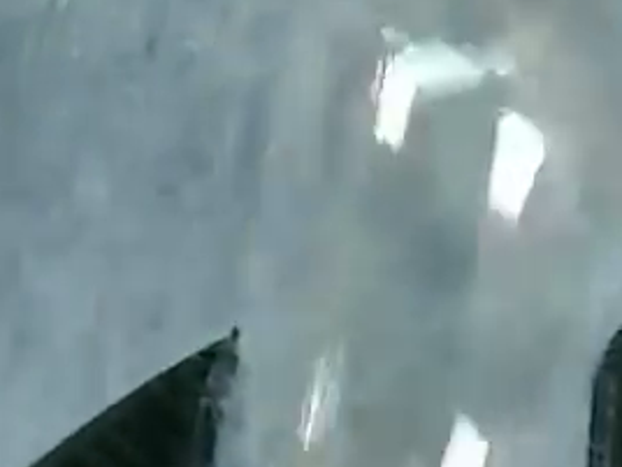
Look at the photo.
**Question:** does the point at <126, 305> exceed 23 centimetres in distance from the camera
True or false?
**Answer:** false

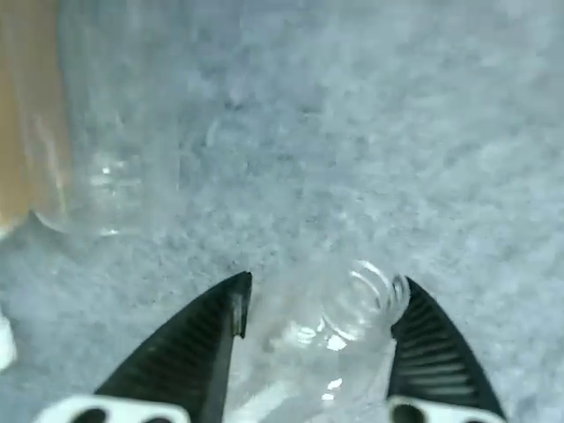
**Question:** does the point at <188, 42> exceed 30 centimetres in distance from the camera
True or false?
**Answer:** false

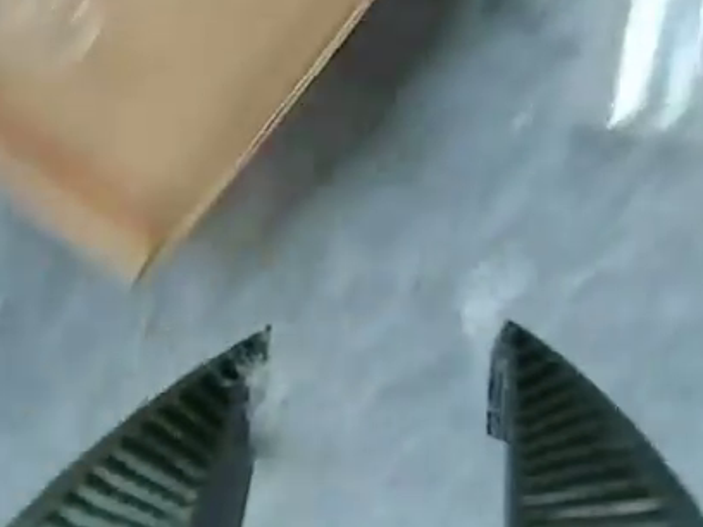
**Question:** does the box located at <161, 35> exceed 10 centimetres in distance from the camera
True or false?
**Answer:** true

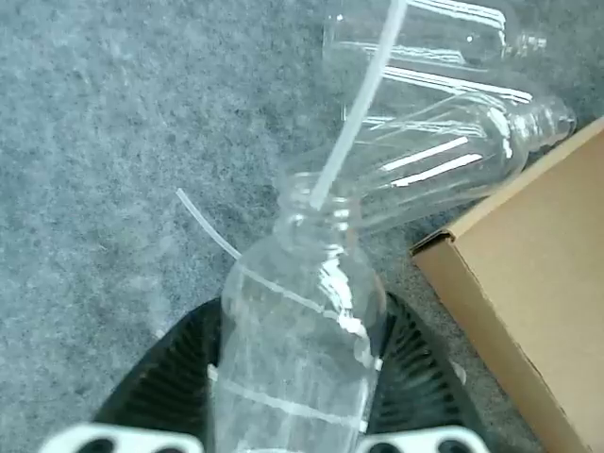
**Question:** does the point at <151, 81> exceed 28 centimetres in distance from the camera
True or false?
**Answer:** false

